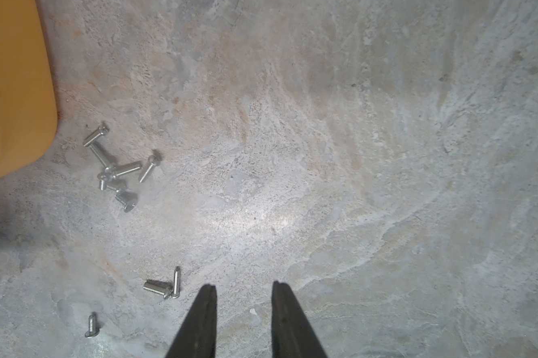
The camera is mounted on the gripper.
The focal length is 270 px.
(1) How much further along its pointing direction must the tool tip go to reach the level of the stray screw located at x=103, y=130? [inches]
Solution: I'd say 4.9 in.
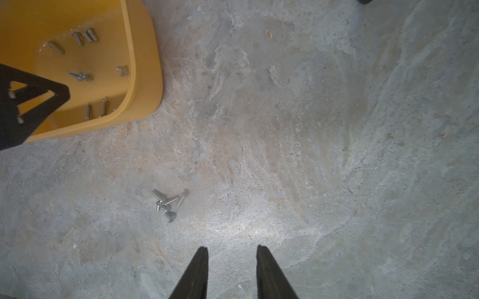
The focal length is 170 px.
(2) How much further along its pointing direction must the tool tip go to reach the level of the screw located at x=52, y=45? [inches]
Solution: I'd say 9.5 in.
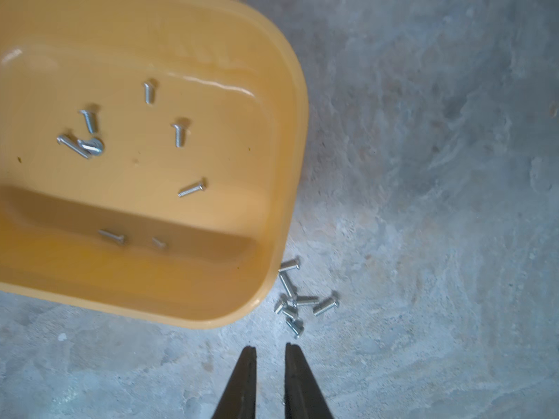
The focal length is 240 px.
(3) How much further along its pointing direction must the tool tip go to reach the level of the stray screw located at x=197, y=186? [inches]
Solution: I'd say 4.7 in.
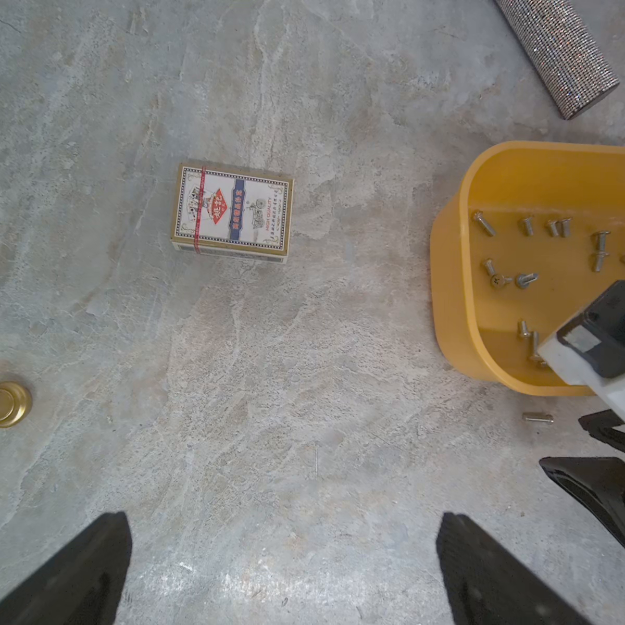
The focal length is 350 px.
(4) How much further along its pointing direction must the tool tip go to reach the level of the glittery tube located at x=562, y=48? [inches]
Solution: I'd say 11.8 in.
